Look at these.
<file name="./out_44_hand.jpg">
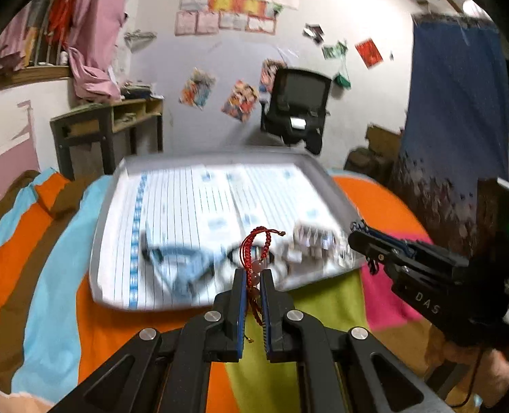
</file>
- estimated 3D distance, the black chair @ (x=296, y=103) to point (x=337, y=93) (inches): 35
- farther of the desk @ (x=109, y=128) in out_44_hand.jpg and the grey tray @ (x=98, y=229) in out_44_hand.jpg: desk
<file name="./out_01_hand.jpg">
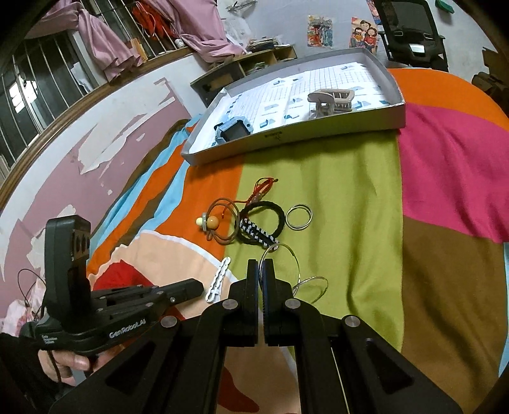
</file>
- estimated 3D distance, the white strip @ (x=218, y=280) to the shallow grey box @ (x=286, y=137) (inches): 7
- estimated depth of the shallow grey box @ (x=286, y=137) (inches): 9
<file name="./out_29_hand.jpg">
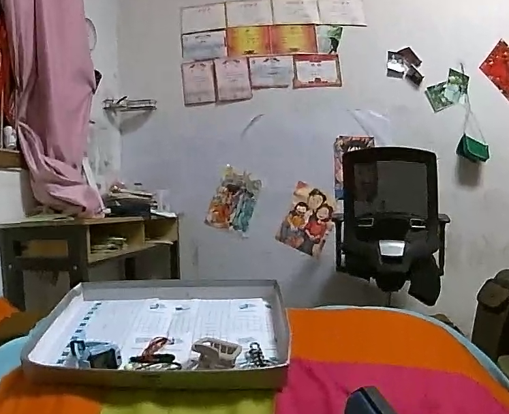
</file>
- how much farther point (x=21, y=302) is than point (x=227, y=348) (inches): 35
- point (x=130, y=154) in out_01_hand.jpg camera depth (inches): 33
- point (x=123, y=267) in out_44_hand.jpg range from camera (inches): 8
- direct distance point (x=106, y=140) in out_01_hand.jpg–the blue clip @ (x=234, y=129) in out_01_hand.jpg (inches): 35
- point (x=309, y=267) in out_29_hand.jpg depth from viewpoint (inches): 96
